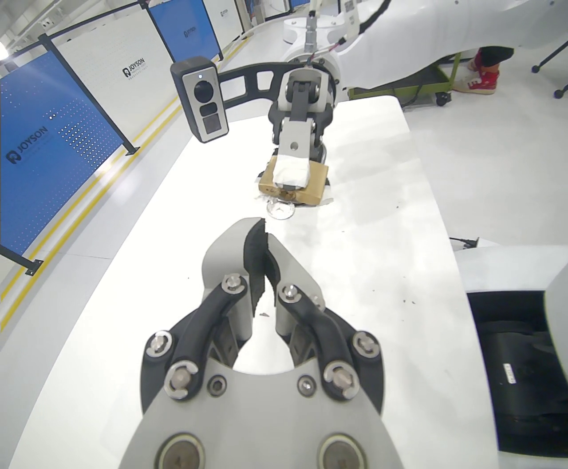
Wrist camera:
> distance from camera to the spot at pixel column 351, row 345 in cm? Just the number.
7.3
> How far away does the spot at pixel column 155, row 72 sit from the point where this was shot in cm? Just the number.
241.5
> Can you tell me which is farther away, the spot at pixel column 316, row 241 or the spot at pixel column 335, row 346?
spot at pixel column 316, row 241
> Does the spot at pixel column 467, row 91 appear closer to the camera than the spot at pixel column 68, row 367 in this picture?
nope
